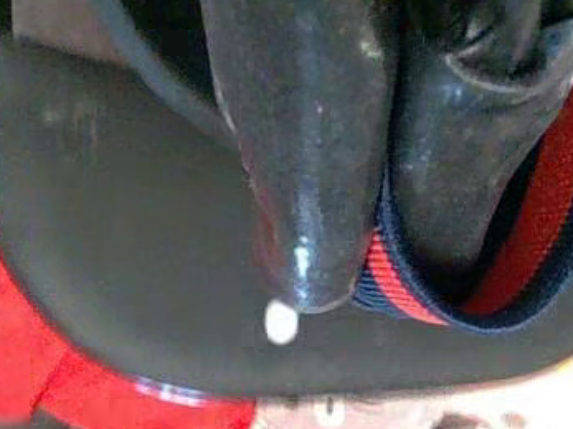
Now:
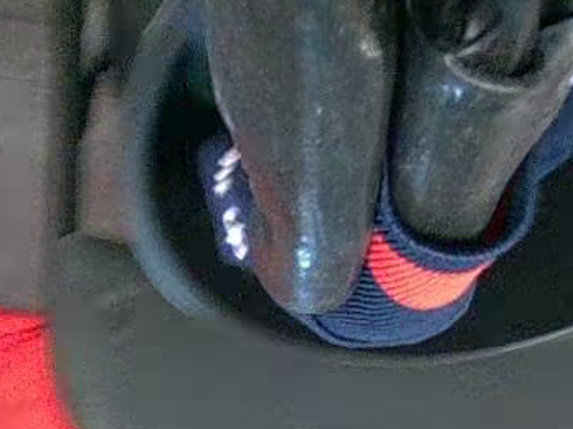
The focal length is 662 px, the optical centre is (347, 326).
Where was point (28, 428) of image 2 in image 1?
out of view
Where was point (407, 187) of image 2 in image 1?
on the gripper
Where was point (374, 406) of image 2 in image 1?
hidden
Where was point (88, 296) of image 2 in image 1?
[32, 109]
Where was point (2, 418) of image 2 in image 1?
out of view
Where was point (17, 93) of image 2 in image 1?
out of view
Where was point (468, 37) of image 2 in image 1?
on the gripper
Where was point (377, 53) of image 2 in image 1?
on the gripper
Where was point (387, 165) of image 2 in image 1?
on the gripper
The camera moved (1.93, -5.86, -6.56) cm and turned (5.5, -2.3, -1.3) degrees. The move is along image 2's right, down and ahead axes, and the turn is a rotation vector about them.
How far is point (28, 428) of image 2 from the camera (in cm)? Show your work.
Match in image 1: out of view, so can't triangulate
Estimated depth: about 69.1 cm
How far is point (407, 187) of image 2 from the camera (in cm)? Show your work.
Match in image 1: it moves with the camera, so can't triangulate
Estimated depth: about 6.9 cm
